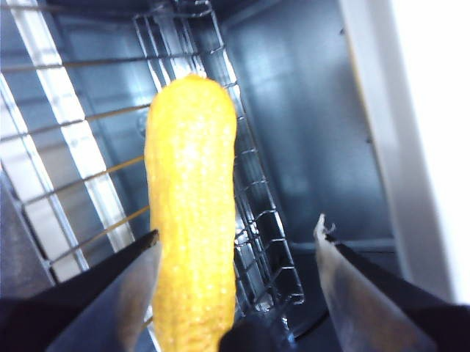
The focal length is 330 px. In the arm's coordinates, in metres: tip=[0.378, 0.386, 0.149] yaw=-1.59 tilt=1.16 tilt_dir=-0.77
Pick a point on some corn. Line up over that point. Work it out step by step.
Corn: at (192, 213)
Spot straight below the gripper: (240, 238)
Error right in the picture ≈ -0.005 m
Error up in the picture ≈ 0.012 m
Picture right, in the arm's axes = (cos(yaw), sin(yaw)) = (cos(-1.59), sin(-1.59)) = (-0.019, -1.000)
Picture up, in the arm's axes = (-sin(yaw), cos(yaw)) = (1.000, -0.019)
Move = error right · picture right + error up · picture up = -0.005 · (-0.019, -1.000) + 0.012 · (1.000, -0.019) = (0.012, 0.005) m
New position = tip + move = (0.378, 0.386) + (0.012, 0.005) = (0.390, 0.391) m
Length of the move = √(0.012² + 0.005²) = 0.013 m
Already lined up (within 0.02 m)? 0.013 < 0.02, so yes
